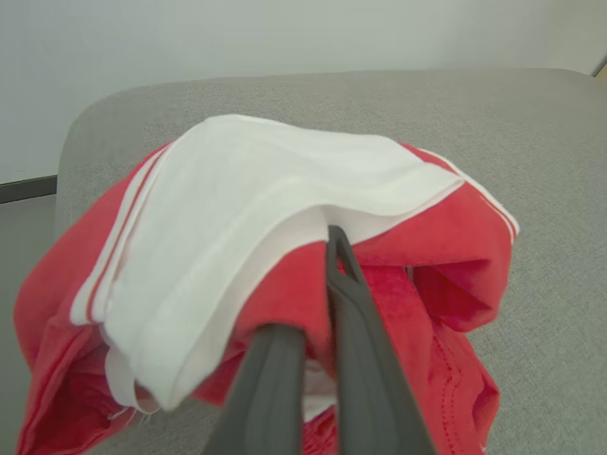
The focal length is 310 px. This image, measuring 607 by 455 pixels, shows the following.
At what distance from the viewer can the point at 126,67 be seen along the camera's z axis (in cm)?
49.2

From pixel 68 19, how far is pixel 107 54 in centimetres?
6.3

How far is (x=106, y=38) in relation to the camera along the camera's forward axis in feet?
1.519

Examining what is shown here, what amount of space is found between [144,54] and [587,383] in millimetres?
653

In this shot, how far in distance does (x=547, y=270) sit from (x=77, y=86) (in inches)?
25.98

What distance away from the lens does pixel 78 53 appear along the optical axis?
0.466 metres

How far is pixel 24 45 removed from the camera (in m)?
0.439

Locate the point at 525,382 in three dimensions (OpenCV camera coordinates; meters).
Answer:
(0.140, 0.097, 0.194)

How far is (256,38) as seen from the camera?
21.04 inches

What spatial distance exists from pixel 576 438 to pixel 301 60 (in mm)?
620

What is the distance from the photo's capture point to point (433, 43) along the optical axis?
0.654 metres

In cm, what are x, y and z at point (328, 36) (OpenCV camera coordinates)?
(4.7, -35.6, 58.0)

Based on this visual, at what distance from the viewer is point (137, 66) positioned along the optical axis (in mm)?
497

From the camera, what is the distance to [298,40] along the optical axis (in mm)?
566

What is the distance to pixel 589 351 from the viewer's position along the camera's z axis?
216mm

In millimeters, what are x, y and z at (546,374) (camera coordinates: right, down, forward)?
(158, 96, 199)
